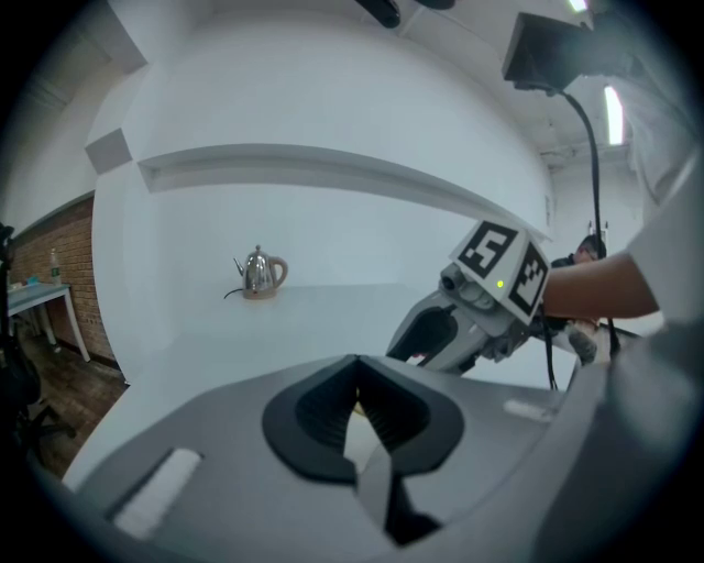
depth at the spot at (383, 213) (m): 0.904
distance from camera to the spot at (211, 227) (m): 0.663
the spot at (398, 344) range from camera (m): 0.194
